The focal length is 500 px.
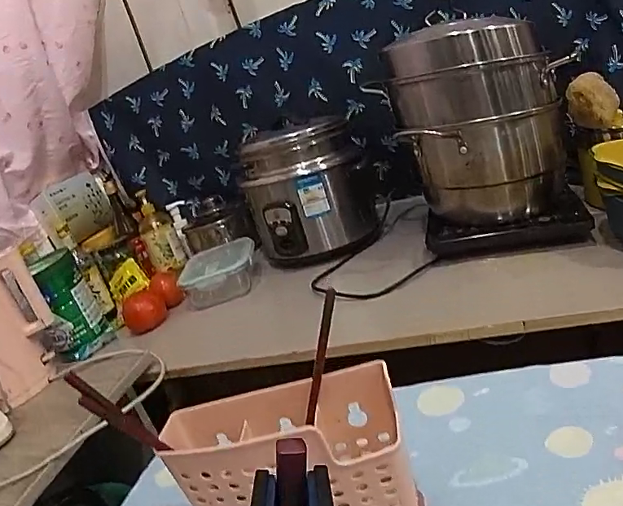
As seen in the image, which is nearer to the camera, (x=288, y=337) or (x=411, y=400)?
(x=411, y=400)

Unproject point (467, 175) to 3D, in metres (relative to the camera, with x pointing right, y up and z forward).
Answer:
(0.237, 0.126, 0.751)

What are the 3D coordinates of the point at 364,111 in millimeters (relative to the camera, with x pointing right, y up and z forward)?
(121, 329, 1129)

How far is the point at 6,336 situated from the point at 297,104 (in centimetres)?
79.9

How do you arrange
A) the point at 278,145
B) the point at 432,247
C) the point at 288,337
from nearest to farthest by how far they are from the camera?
the point at 288,337
the point at 432,247
the point at 278,145

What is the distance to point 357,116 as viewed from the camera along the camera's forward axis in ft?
3.75

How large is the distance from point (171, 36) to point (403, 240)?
2.808 feet

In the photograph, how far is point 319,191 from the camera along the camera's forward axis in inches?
36.37

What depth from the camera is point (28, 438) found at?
24.32 inches

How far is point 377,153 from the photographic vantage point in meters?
1.18

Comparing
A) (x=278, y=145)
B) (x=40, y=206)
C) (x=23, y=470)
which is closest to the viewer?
(x=23, y=470)

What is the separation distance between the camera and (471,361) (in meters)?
0.64

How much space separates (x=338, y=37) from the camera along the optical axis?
1065 mm

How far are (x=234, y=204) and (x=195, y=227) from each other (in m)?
0.11

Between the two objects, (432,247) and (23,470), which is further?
(432,247)

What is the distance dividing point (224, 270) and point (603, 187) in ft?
2.16

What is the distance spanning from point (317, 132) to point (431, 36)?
29.8cm

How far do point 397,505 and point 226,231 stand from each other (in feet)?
2.93

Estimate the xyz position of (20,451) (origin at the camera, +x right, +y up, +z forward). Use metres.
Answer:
(-0.411, -0.260, 0.583)

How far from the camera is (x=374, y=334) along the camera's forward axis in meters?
0.66

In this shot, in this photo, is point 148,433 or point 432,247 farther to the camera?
point 432,247

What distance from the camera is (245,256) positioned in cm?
94.9

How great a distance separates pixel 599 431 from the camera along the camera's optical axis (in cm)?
40.4
